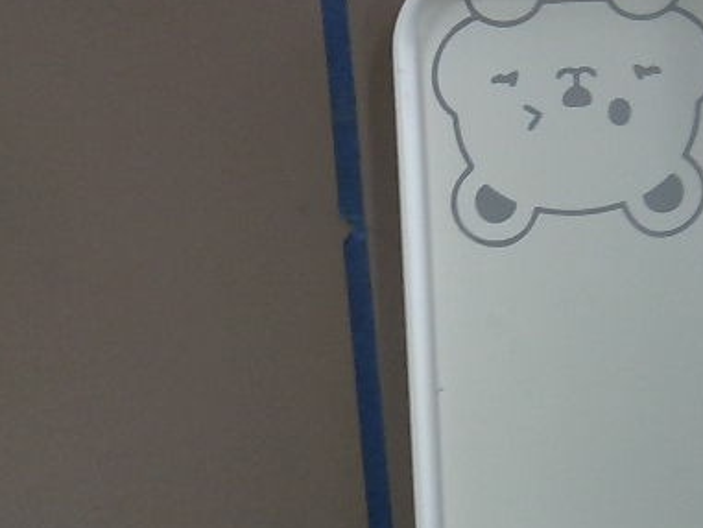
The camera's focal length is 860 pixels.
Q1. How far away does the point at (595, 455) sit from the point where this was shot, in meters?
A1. 0.344 meters from the camera.

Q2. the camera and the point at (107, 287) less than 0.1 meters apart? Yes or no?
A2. No

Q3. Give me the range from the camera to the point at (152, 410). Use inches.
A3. Somewhere near 14.1 inches.

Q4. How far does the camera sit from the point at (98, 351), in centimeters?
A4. Its depth is about 35.7 centimeters.

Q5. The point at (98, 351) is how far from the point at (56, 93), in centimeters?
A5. Roughly 10.4 centimeters in a straight line.

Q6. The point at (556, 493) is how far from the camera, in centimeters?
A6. Its depth is about 34.5 centimeters.

